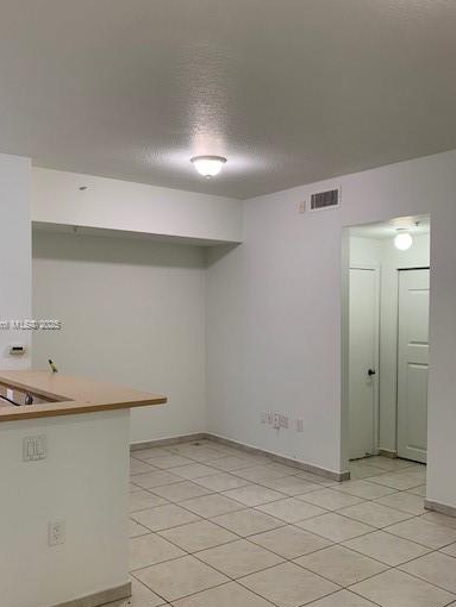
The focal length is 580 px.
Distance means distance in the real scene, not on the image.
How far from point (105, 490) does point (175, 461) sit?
292cm

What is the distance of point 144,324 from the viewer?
6246 mm

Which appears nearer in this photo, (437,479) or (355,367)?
(437,479)

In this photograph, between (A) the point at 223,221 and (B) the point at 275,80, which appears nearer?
(B) the point at 275,80

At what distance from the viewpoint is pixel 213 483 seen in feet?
16.4

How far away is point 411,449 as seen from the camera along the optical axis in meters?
5.91

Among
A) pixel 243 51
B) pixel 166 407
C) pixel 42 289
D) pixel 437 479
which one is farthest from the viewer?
pixel 166 407

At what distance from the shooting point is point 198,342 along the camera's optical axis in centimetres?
670

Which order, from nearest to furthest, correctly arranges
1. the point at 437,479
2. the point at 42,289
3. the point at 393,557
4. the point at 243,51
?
the point at 243,51 < the point at 393,557 < the point at 437,479 < the point at 42,289

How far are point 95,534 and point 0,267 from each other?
7.70ft

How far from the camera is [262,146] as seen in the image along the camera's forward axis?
4.18 metres

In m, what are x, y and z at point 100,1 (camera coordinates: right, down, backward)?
(-0.49, -1.15, -2.24)

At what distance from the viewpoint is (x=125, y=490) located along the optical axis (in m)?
2.97

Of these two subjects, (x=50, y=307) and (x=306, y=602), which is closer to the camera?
(x=306, y=602)

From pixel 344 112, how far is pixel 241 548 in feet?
9.06

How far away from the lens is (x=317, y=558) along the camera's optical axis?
3496 mm

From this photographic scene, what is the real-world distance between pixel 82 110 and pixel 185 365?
3694 millimetres

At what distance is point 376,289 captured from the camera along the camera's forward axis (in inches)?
243

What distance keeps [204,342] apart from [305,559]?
353cm

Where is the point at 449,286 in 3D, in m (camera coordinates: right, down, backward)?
(1.61, -0.12, -4.28)

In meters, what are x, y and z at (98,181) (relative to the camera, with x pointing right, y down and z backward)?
(-1.16, -1.08, -5.15)

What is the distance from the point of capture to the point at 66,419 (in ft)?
9.11

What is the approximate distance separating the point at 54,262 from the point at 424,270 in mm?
3644
